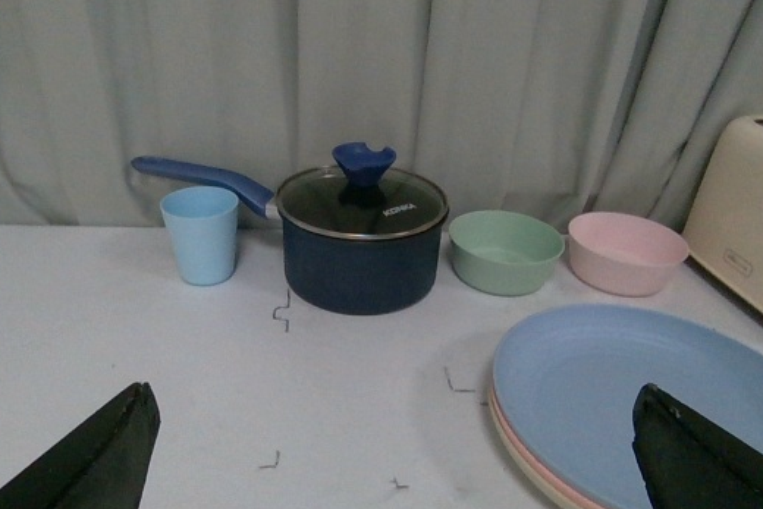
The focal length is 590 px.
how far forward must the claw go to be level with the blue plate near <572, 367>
approximately 30.3 centimeters
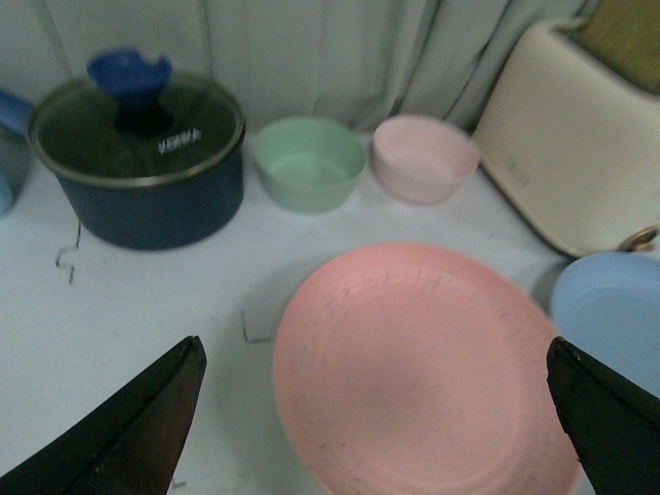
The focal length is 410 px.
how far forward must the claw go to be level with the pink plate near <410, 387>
approximately 14.0 centimeters
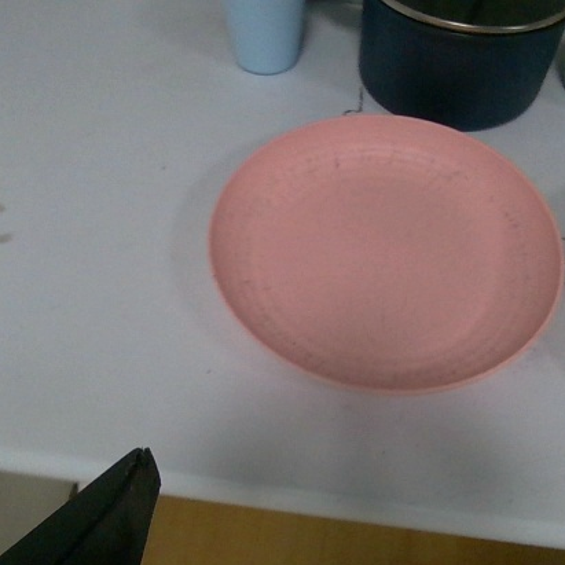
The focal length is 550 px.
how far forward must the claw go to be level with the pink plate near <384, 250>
approximately 28.3 centimeters
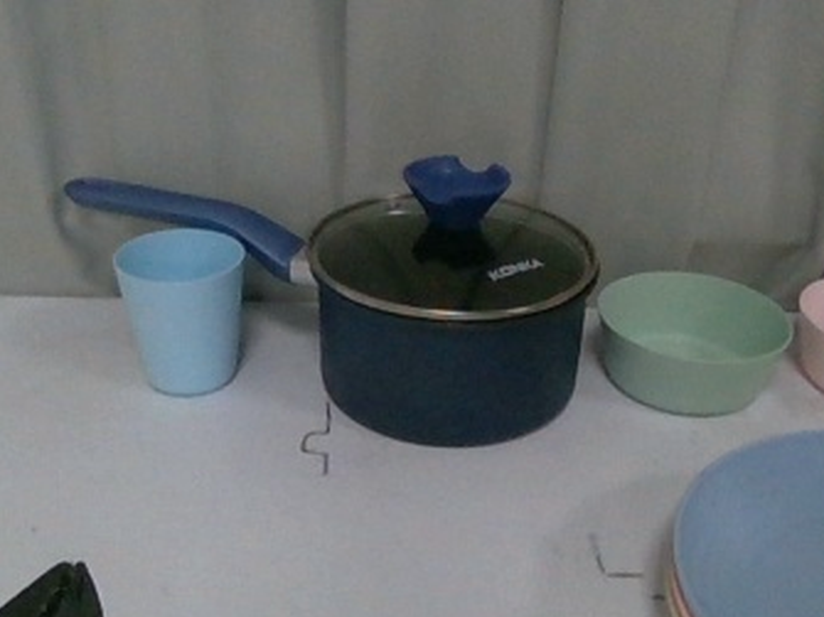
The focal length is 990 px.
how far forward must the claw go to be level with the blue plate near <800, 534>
approximately 30.2 centimeters
